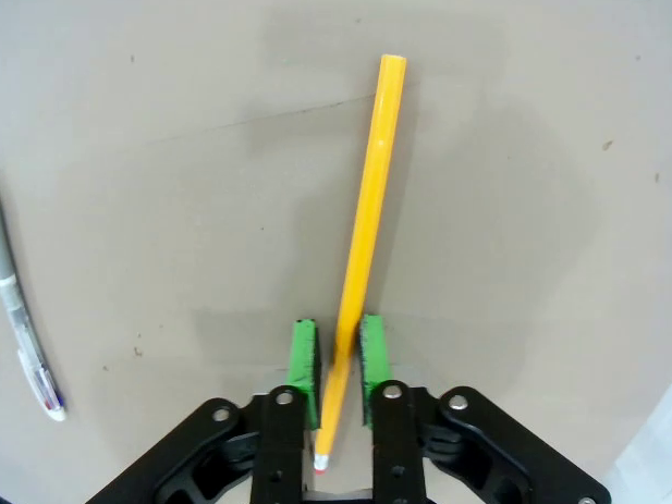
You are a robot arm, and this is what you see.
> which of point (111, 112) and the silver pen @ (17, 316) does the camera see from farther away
silver pen @ (17, 316)
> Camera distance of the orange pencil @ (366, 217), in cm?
12.9
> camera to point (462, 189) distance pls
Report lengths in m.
0.131
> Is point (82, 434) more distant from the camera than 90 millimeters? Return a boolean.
true
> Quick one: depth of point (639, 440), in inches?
7.6
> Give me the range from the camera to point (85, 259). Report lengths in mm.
141
